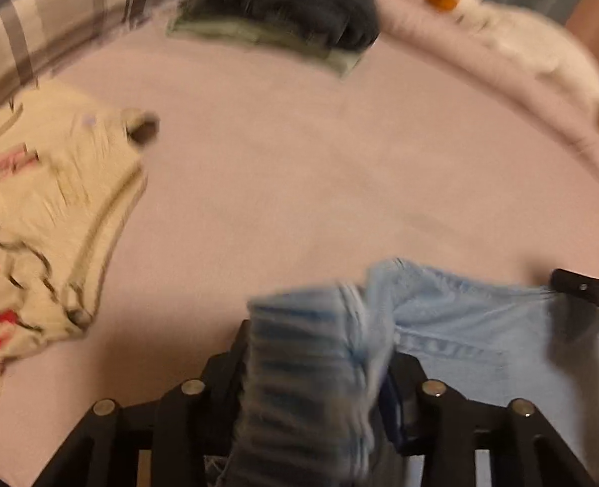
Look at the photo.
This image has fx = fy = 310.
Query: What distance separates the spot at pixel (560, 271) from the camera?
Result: About 0.194 m.
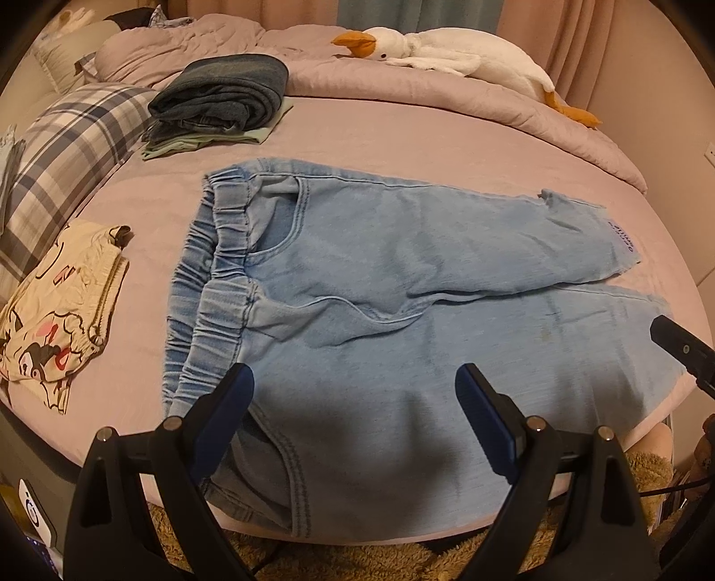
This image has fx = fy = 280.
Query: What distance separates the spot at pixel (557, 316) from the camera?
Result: About 0.215 m.
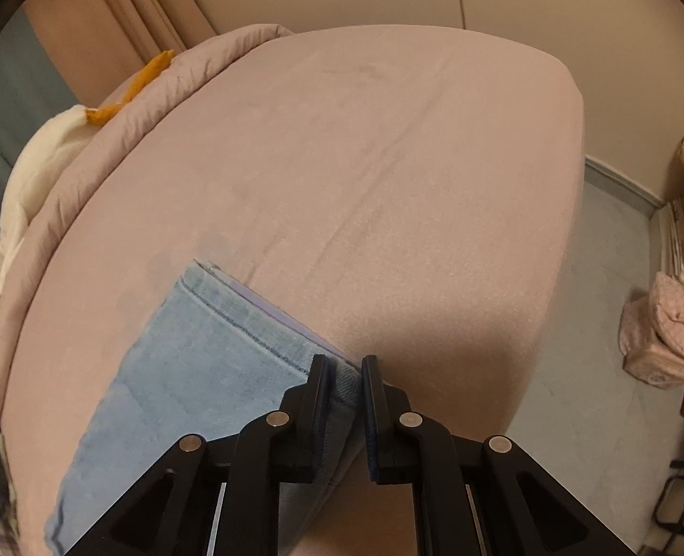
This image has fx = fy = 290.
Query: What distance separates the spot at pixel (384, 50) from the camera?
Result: About 0.280 m.
